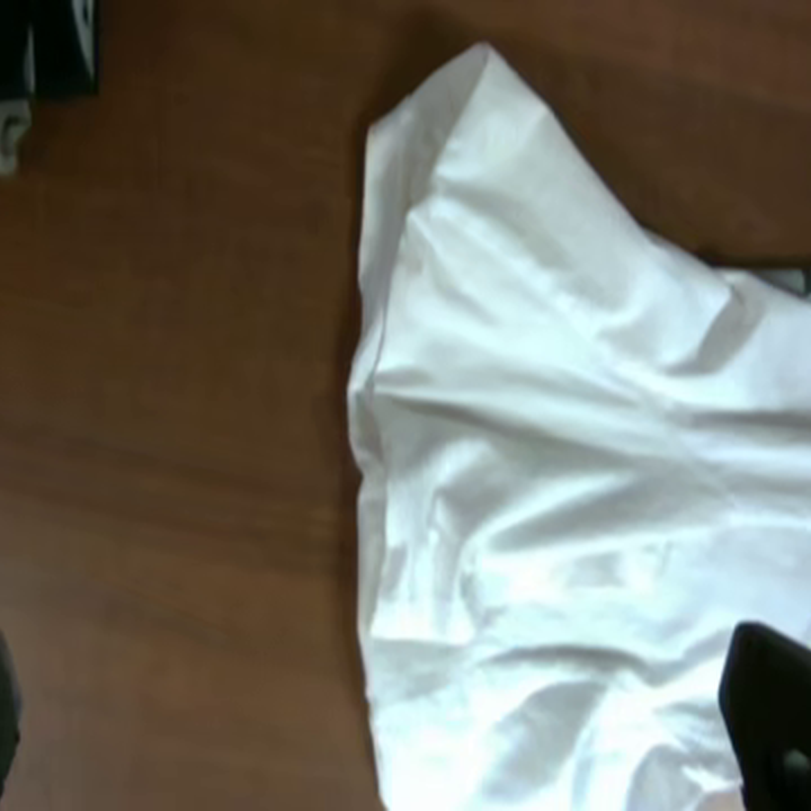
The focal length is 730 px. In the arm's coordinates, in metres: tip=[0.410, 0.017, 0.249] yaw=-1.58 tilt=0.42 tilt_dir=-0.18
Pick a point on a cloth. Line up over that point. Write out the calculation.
Cloth: at (681, 451)
Spot straight below the gripper: (334, 455)
Gap right in the picture ≈ 0.174 m
Gap up in the picture ≈ 0.003 m
Picture right, in the arm's axes = (cos(yaw), sin(yaw)) = (cos(-1.58), sin(-1.58)) = (-0.009, -1.000)
Picture up, in the arm's axes = (-sin(yaw), cos(yaw)) = (1.000, -0.009)
Move = gap right × picture right + gap up × picture up = 0.174 × (-0.009, -1.000) + 0.003 × (1.000, -0.009) = (0.001, -0.174) m
Target = tip + move = (0.410, 0.017) + (0.001, -0.174) = (0.411, -0.157) m
Distance to move = √(0.001² + (-0.174)²) = 0.174 m
Lined up already (within 0.02 m)? 0.174 ≥ 0.02, so no
